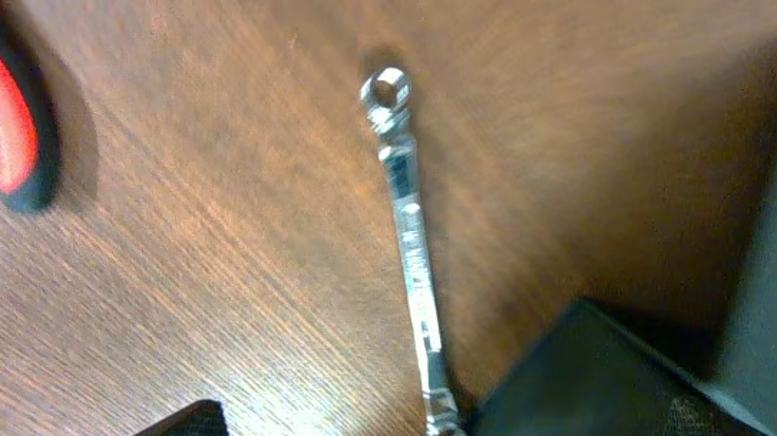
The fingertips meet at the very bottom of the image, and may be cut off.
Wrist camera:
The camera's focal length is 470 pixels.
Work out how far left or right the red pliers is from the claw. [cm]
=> Left by 12.8 cm.
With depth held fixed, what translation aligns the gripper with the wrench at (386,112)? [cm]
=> Left by 2.3 cm; up by 4.5 cm.
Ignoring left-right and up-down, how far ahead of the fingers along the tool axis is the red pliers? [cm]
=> Around 7.2 cm.
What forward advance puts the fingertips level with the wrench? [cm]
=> Around 10.8 cm.
